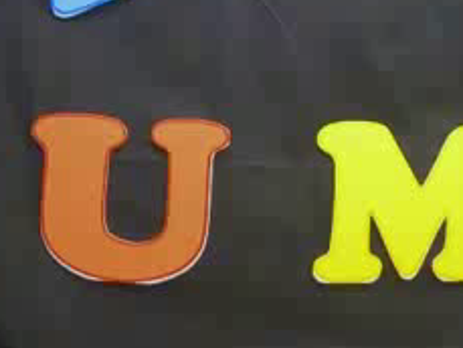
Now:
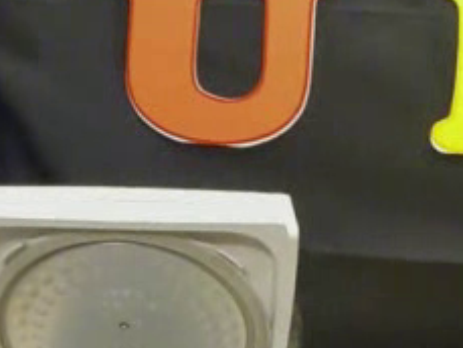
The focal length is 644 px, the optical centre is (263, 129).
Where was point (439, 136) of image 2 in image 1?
[320, 269]
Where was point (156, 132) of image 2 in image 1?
[69, 271]
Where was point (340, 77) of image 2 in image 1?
[233, 223]
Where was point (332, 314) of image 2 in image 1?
out of view
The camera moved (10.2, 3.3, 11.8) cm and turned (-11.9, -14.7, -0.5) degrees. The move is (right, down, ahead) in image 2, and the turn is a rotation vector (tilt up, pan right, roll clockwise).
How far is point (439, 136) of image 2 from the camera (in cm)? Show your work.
Match in image 1: (320, 269)
Lens distortion: too large to triangulate
Depth ≈ 82.9 cm
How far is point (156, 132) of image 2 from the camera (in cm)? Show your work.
Match in image 1: (69, 271)
Lens distortion: too large to triangulate
Depth ≈ 92.8 cm
